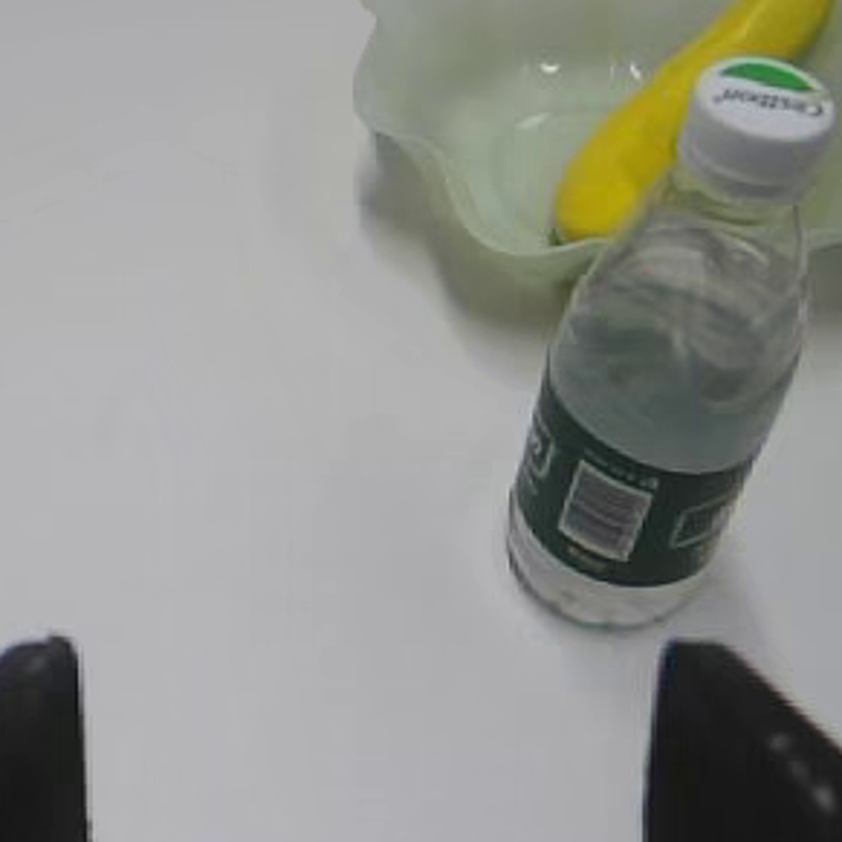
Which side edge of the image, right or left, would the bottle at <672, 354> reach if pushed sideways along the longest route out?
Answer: left
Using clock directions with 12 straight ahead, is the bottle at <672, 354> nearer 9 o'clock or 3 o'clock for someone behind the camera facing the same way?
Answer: 3 o'clock
